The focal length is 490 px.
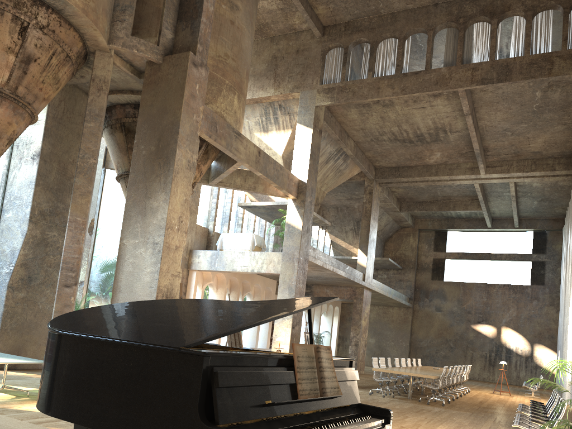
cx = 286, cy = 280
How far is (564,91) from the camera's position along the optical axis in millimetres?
14485

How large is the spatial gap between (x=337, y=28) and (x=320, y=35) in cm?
59

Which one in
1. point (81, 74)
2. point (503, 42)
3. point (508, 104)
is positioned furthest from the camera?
point (503, 42)

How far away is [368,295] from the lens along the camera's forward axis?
2250 centimetres

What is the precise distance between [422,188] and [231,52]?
586 inches

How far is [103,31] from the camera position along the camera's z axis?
8844 millimetres

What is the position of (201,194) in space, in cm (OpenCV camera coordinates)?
(-643, -655, 3729)

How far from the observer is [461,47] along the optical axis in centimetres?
1399

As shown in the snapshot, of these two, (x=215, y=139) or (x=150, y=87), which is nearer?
(x=150, y=87)

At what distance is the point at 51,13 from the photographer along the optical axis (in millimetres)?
8214

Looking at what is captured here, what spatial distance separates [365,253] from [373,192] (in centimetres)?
286

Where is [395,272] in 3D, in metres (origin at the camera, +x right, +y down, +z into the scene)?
(6.86, -0.54, 30.66)

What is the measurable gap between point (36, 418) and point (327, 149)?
15784mm

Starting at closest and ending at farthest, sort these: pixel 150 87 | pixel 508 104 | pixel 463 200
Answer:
pixel 150 87, pixel 508 104, pixel 463 200

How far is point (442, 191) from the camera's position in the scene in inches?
974

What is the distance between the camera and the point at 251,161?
42.9 ft

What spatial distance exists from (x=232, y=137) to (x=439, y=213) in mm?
19468

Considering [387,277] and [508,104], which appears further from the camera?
[387,277]

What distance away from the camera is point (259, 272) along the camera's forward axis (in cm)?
1633

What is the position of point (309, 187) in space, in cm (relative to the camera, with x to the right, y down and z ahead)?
(74, -298, 1572)

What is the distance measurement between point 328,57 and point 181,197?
31.9 ft

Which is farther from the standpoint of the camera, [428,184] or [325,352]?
[428,184]

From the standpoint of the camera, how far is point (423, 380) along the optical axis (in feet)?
50.1
